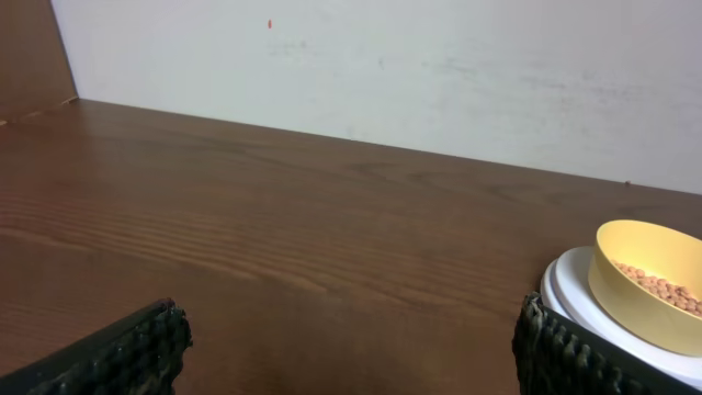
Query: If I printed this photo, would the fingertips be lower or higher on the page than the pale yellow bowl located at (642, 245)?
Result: lower
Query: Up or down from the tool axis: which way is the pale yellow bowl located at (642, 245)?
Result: down
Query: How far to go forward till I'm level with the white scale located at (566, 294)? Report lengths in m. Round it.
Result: 0.17 meters
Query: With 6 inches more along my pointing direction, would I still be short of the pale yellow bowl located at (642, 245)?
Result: yes
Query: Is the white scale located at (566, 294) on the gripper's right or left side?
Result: right
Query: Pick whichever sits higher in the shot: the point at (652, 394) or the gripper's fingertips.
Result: the gripper's fingertips
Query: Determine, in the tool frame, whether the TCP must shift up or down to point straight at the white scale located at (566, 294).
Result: down
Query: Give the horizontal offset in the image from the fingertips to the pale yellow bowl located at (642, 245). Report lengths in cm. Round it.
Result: right: 26 centimeters
